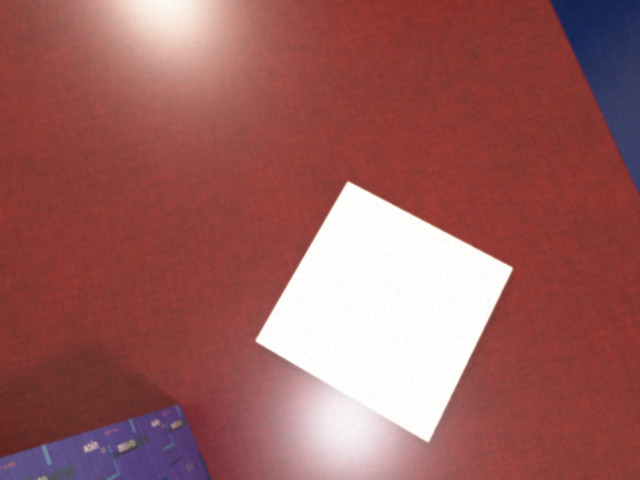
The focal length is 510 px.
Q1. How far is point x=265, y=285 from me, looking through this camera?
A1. 0.258 meters

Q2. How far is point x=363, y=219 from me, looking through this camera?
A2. 0.260 meters

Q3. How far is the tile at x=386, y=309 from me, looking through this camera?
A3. 0.250 meters

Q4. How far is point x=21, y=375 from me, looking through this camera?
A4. 0.249 meters

